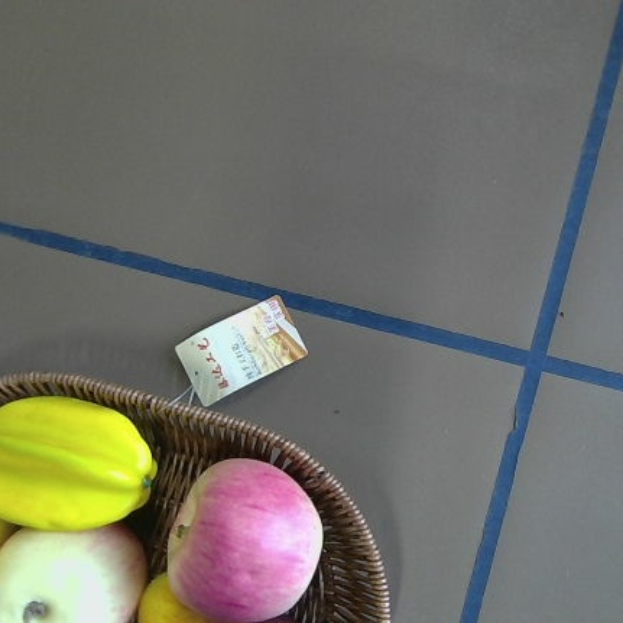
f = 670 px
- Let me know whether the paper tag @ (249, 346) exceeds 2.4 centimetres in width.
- yes
